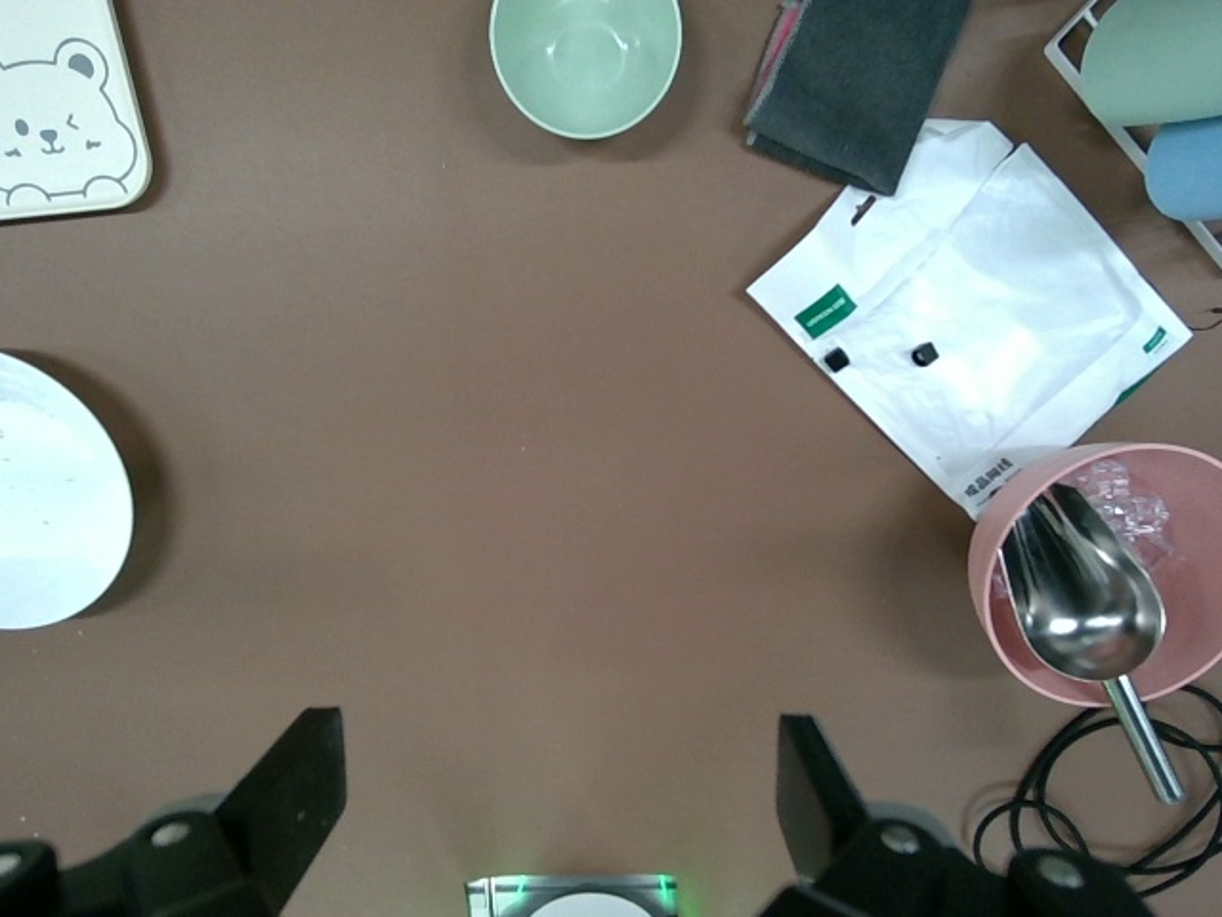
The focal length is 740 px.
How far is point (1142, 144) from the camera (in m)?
0.52
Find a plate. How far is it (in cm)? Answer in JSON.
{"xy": [65, 488], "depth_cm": 57.9}
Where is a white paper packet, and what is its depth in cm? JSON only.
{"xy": [986, 266], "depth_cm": 53.8}
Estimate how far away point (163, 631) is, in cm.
62.1
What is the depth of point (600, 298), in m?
0.55
